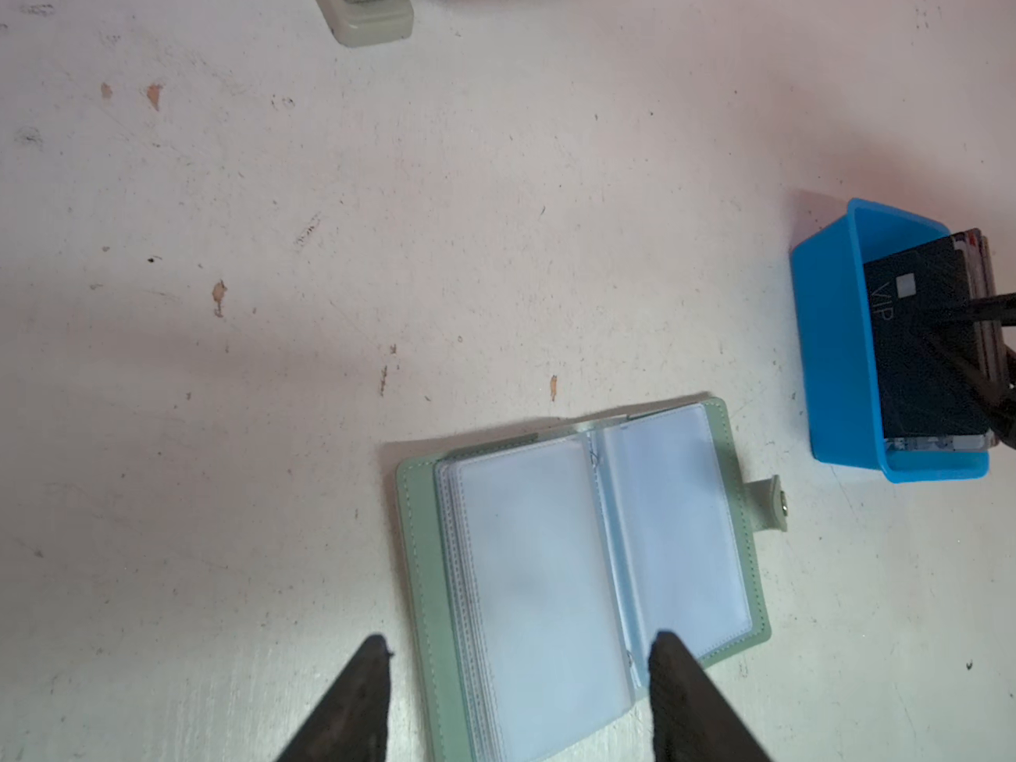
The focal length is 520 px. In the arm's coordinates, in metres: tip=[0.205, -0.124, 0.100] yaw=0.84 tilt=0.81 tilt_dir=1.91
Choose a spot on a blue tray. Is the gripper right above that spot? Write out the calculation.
Blue tray: pixel (830, 346)
Spot straight below the gripper: (390, 591)
Offset right in the picture: about 0.213 m
Offset up in the picture: about 0.098 m
Picture right, in the arm's axes = (cos(yaw), sin(yaw)) = (cos(0.84), sin(0.84)) = (0.667, 0.745)
Picture up, in the arm's axes = (-sin(yaw), cos(yaw)) = (-0.745, 0.667)
Move = offset right * picture right + offset up * picture up = 0.213 * (0.667, 0.745) + 0.098 * (-0.745, 0.667) = (0.069, 0.224) m
Target = tip + move = (0.205, -0.124) + (0.069, 0.224) = (0.274, 0.100) m
Distance to move = sqrt(0.069^2 + 0.224^2) = 0.234 m
Lined up (within 0.02 m)? 0.234 >= 0.02, so no
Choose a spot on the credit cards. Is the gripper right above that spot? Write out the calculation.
Credit cards: pixel (918, 350)
Spot straight below the gripper: (390, 591)
Offset right in the picture: about 0.252 m
Offset up in the picture: about 0.096 m
Picture right, in the arm's axes = (cos(yaw), sin(yaw)) = (cos(0.84), sin(0.84)) = (0.667, 0.745)
Picture up, in the arm's axes = (-sin(yaw), cos(yaw)) = (-0.745, 0.667)
Move = offset right * picture right + offset up * picture up = 0.252 * (0.667, 0.745) + 0.096 * (-0.745, 0.667) = (0.097, 0.252) m
Target = tip + move = (0.205, -0.124) + (0.097, 0.252) = (0.302, 0.128) m
Distance to move = sqrt(0.097^2 + 0.252^2) = 0.270 m
Lined up (within 0.02 m)? 0.270 >= 0.02, so no
